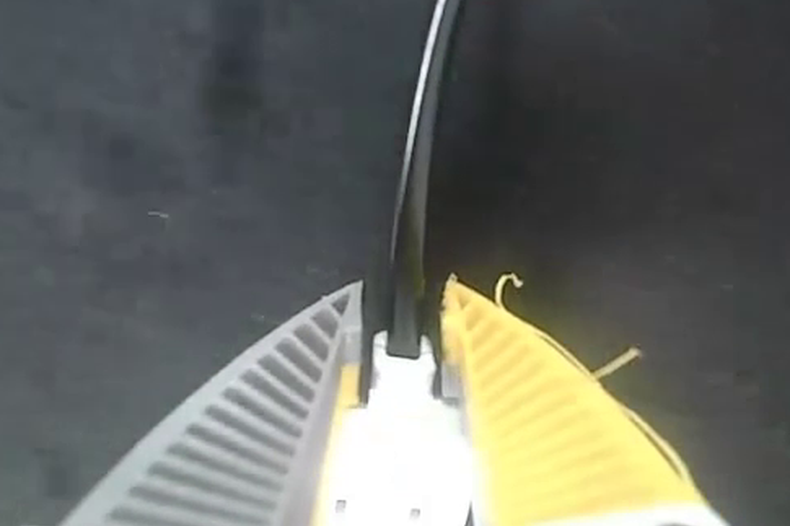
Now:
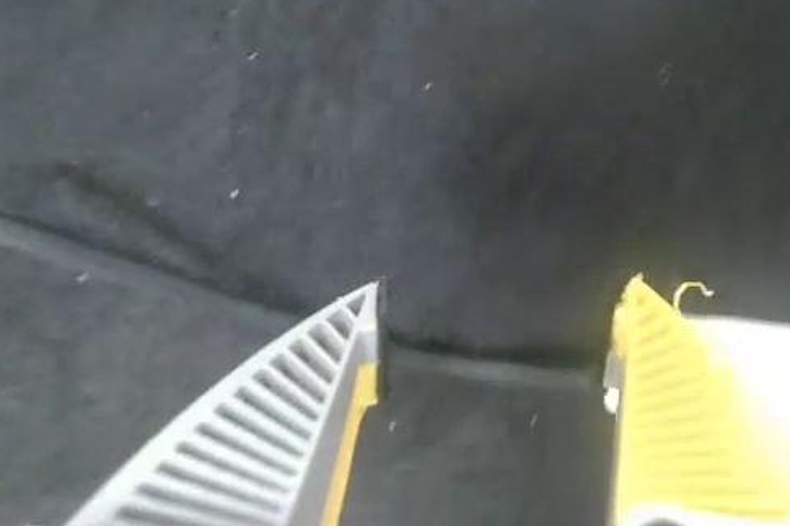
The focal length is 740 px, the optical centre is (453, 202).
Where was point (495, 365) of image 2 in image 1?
hidden
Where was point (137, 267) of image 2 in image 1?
hidden
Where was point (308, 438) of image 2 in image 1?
on the gripper
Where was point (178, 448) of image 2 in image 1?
on the gripper
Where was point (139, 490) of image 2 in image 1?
on the gripper
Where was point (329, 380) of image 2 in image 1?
on the gripper
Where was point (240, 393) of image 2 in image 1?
on the gripper
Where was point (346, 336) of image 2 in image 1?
on the gripper
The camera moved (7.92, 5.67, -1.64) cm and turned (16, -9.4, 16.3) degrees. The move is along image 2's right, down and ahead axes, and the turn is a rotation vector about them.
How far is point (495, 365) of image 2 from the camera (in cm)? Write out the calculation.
In image 1: hidden, so can't triangulate
Depth by eye ≈ 16.2 cm
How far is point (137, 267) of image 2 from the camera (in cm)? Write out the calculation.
In image 1: hidden, so can't triangulate
Depth by eye ≈ 15.3 cm
